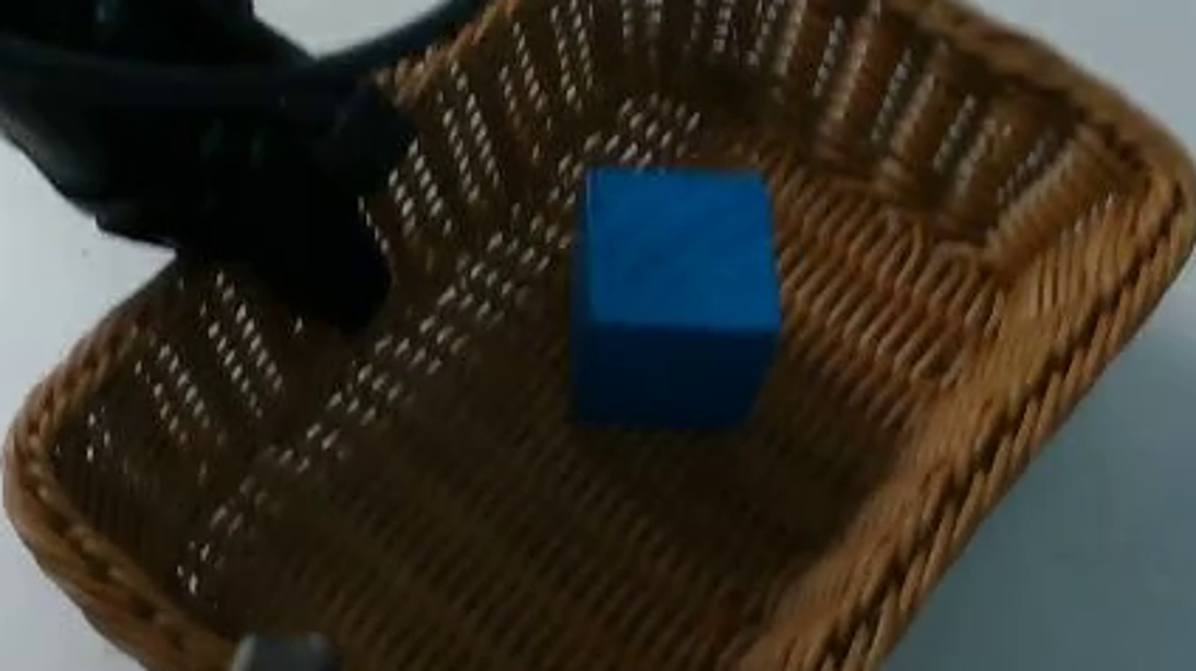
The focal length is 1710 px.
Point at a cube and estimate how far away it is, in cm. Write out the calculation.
Position in the image: (678, 291)
Edges: (676, 170), (676, 429)
Size in pixels = 429 - 170 = 259 px
Real size ≈ 7.7 cm
Distance from the camera = focal length * real size / size in pixels = 1710 * 7.7 / 259 = 50.8 cm
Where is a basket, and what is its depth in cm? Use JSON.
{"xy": [94, 545], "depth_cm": 42.8}
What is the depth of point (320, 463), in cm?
51.1
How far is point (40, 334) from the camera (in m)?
0.554
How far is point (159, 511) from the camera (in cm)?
48.4
